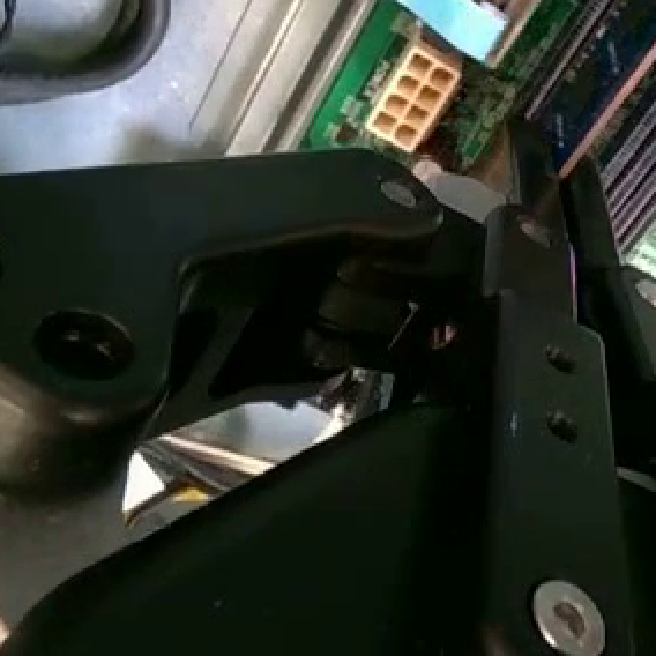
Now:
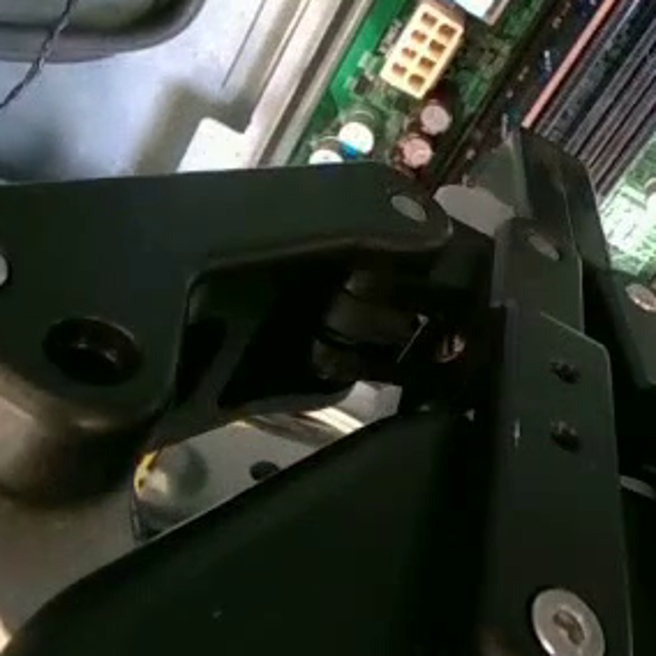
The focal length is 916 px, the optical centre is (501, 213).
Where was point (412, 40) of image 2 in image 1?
[401, 86]
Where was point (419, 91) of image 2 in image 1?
[409, 144]
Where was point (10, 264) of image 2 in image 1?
on the gripper
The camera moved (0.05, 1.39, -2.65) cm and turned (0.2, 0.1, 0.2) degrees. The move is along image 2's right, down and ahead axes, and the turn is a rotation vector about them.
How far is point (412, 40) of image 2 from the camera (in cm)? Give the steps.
In image 1: (401, 86)
Lens distortion: small
Without the rotation = (401, 86) rotated by (-0.2, -0.1, -0.2) degrees = (399, 90)
Shift in y = 90 - 40 = 50 px
Pixels from centre = 90 - 213 = -123 px
Depth = (focal length * move down - pixels from centre * move ahead) / shift = (916 * 1.39 - (-123) * (-2.65)) / 50 = (1273.24 - 325.95) / 50 = 947.29 / 50 = 18.9 cm
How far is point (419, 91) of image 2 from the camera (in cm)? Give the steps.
In image 1: (409, 144)
Lens distortion: small
Without the rotation = (409, 144) rotated by (-0.2, -0.1, -0.2) degrees = (407, 148)
Shift in y = 148 - 91 = 57 px
Pixels from centre = 148 - 213 = -65 px
Depth = (focal length * move down - pixels from centre * move ahead) / shift = (916 * 1.39 - (-65) * (-2.65)) / 57 = (1273.24 - 172.25) / 57 = 1100.99 / 57 = 19.3 cm
